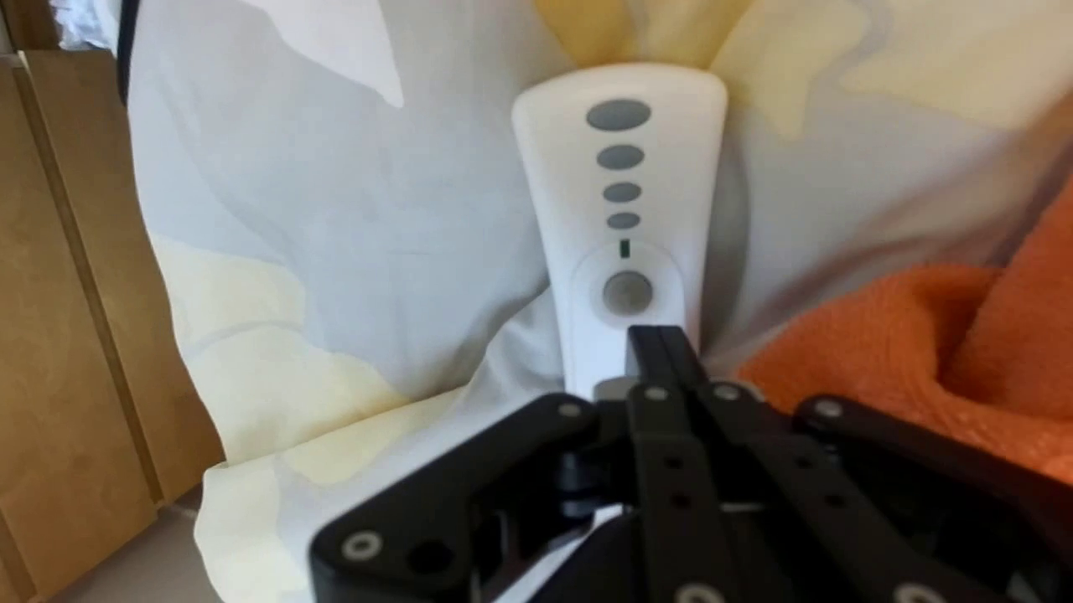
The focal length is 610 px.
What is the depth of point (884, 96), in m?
0.151
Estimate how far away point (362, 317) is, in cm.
24.8
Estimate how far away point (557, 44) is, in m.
0.178
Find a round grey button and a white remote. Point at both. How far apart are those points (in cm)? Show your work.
Round grey button: at (627, 290), depth ≈ 18.0 cm
White remote: at (620, 122), depth ≈ 16.1 cm
Offset in the image plane ≈ 4.4 cm
Depth offset = 18.0 - 16.1 = 1.9 cm
Distance = √(offset in the image plane² + depth offset²) = √(4.4² + 1.9²) = 4.8 cm
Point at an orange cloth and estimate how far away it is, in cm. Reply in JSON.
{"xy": [940, 346], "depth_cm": 14.5}
